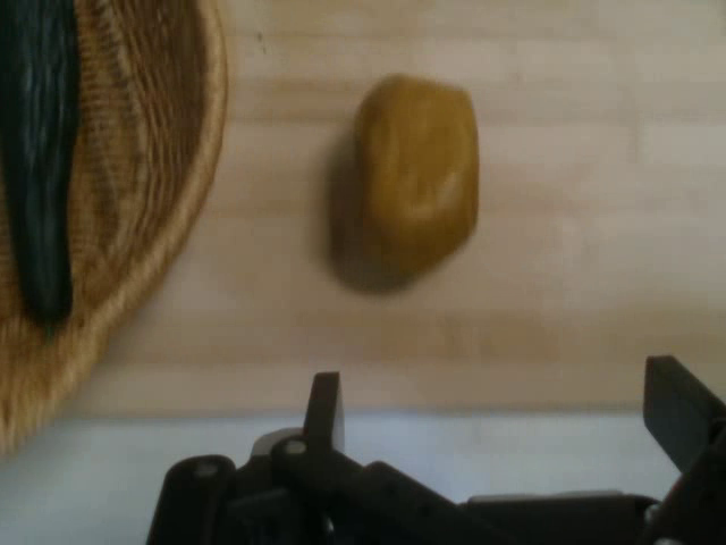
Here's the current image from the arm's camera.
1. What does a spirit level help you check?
A spirit level helps you check whether a surface is perfectly horizontal or vertical.
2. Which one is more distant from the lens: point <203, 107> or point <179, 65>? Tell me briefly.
Point <179, 65>.
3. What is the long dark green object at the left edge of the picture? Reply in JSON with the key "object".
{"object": "cucumber"}
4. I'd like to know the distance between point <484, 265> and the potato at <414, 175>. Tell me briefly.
About 6.9 cm, straight-line.
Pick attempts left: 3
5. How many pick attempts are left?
There are 3 pick attempts left.
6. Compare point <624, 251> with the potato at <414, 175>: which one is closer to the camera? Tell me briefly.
The potato at <414, 175>.
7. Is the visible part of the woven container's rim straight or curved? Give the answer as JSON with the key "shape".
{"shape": "curved"}
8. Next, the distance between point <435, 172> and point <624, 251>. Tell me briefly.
11.5 cm
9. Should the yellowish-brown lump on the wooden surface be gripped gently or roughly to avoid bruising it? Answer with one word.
Gently
